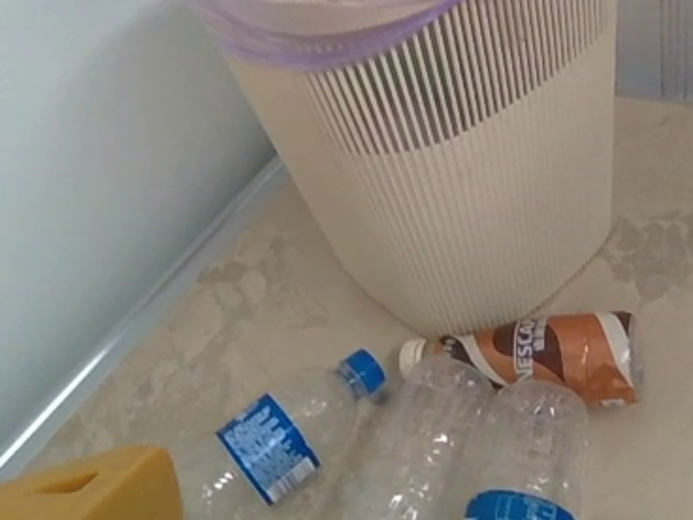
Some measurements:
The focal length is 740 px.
Q1. To close the horizontal gap between the brown-labelled bottle located at (547, 351) and the gripper by moving only the gripper, should it be shifted right or left?
A1. right

Q2. To close the horizontal gap between the brown-labelled bottle located at (547, 351) and the gripper by moving only the brown-labelled bottle located at (547, 351), should it be shifted right or left?
A2. left

